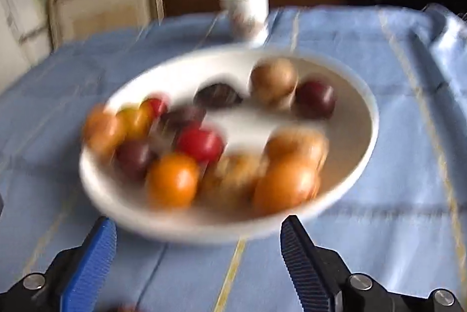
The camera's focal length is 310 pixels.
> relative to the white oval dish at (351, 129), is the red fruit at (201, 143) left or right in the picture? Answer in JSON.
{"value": "left"}
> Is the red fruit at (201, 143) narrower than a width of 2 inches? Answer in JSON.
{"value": true}
